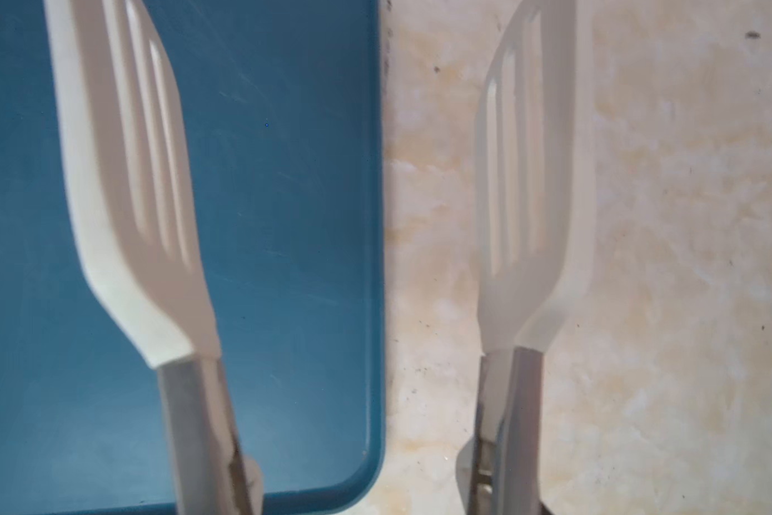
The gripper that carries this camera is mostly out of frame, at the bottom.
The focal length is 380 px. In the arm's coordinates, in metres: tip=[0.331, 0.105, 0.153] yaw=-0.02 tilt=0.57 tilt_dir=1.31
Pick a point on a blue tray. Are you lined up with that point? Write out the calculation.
Blue tray: pixel (11, 434)
Going straight down, the gripper lands at: (329, 395)
Offset right in the image ≈ -0.172 m
Offset up in the image ≈ -0.014 m
Image right, in the arm's axes = (cos(yaw), sin(yaw)) = (cos(-0.02), sin(-0.02)) = (1.000, -0.020)
Image up, in the arm's axes = (-sin(yaw), cos(yaw)) = (0.020, 1.000)
Move = offset right × image right + offset up × image up = -0.172 × (1.000, -0.020) + (-0.014) × (0.020, 1.000) = (-0.172, -0.011) m
New position = tip + move = (0.331, 0.105) + (-0.172, -0.011) = (0.159, 0.094) m
Length of the move = √((-0.172)² + (-0.011)²) = 0.172 m
Lined up (within 0.02 m)? 0.172 ≥ 0.02, so no
